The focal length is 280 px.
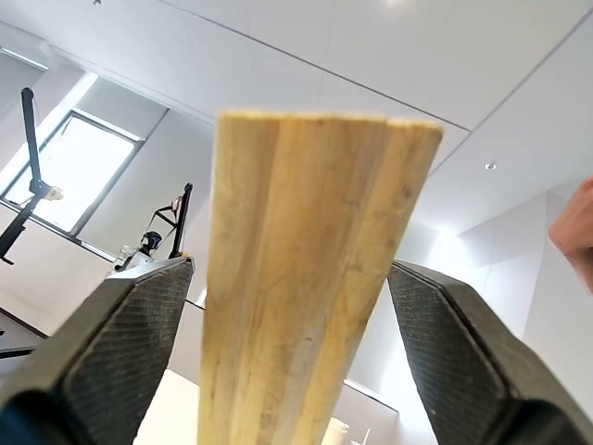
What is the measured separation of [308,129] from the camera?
64 mm

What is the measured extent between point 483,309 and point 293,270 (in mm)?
45

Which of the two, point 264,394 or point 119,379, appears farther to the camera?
point 264,394

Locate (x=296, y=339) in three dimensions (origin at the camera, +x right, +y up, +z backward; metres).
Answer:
(0.000, -0.028, -0.081)

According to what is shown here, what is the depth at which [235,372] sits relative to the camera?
0.283 feet

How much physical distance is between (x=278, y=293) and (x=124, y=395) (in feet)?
0.135

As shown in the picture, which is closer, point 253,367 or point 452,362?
point 452,362

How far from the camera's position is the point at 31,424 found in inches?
1.69

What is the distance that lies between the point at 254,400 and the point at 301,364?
21 millimetres

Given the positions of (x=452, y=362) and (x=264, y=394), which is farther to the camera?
(x=264, y=394)

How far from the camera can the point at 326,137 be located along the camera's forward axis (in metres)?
0.064

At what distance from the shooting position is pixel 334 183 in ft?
0.221

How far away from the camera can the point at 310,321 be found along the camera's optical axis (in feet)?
0.260

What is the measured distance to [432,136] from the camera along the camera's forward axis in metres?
0.066

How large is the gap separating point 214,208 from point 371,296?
47 mm

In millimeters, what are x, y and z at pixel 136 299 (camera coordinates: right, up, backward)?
(-39, -14, -69)

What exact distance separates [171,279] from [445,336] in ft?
0.259

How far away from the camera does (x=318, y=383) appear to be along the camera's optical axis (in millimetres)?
86

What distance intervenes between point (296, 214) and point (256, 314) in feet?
0.103

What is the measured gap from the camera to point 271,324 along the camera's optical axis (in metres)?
0.081

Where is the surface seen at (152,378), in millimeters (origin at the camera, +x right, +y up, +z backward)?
(-41, -39, -80)
